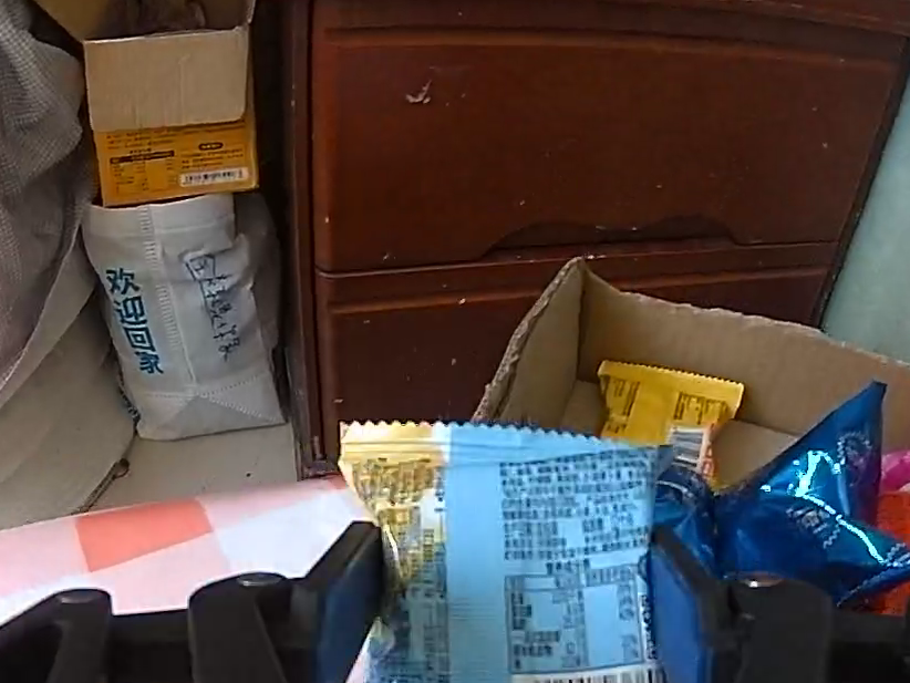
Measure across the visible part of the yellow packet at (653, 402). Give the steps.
Real size ≈ 5.8 cm
Endpoints: (600, 382), (718, 428)
Size in pixels = √((718 − 600)² + (428 − 382)²) = 127 px
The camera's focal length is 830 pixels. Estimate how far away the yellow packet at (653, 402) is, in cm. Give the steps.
Depth = focal length × real size ÷ size in pixels = 830 × 5.8 ÷ 127 = 37.9 cm
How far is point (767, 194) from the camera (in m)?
0.600
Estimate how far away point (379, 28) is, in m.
0.438
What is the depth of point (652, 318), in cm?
38.2
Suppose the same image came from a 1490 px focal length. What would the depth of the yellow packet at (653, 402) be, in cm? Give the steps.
Depth = focal length × real size ÷ size in pixels = 1490 × 5.8 ÷ 127 = 68.0 cm
